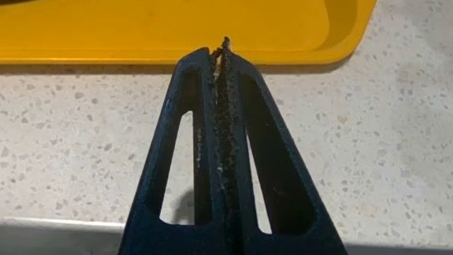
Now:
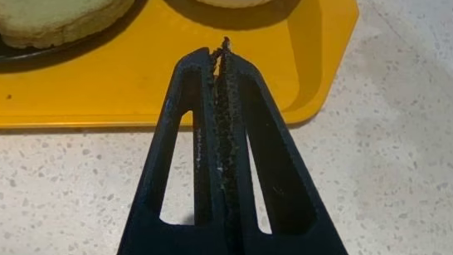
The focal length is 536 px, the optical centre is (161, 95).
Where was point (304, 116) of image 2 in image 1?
[336, 57]
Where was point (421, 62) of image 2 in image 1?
out of view
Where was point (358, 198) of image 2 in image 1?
[402, 151]
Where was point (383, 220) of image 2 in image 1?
[433, 177]
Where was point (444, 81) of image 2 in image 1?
out of view
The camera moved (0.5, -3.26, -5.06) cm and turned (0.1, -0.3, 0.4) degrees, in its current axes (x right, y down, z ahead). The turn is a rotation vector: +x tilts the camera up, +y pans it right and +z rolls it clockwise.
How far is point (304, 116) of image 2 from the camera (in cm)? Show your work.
In image 1: (336, 57)
Lens distortion: small
Corrected for the turn = (336, 57) rotated by (-0.1, 0.3, -0.4) degrees = (339, 57)
Shift in y = 57 - 116 = -59 px
Pixels from centre = 57 - 95 = -38 px
Depth = (focal length · move down - pixels from centre · move ahead) / shift = (536 · (-3.26) - (-38) · (-5.06)) / (-59) = (-1747.36 - 192.28) / (-59) = -1939.64 / (-59) = 32.9 cm
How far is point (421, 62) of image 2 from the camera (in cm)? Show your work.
In image 1: out of view, so can't triangulate
Estimated depth ≈ 36.3 cm
